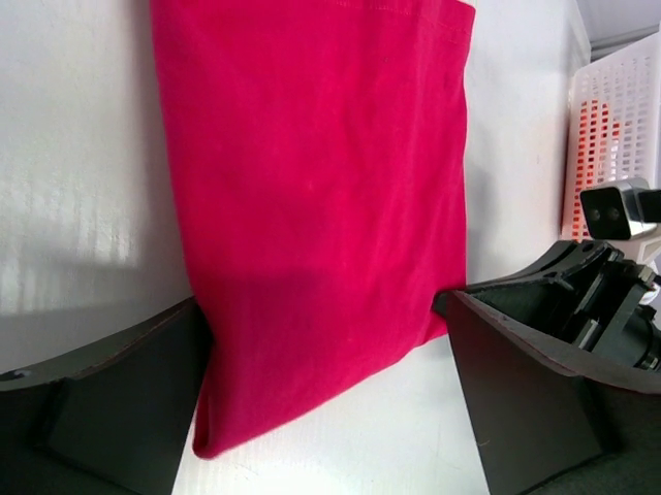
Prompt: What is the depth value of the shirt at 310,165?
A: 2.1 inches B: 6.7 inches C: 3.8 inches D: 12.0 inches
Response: B: 6.7 inches

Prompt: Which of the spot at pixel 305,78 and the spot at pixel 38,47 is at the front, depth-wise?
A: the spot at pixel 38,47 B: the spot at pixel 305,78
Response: A: the spot at pixel 38,47

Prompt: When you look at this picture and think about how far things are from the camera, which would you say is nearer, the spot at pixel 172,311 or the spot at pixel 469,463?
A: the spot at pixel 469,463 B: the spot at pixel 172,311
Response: B: the spot at pixel 172,311

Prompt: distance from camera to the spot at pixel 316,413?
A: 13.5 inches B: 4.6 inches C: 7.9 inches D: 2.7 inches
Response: C: 7.9 inches

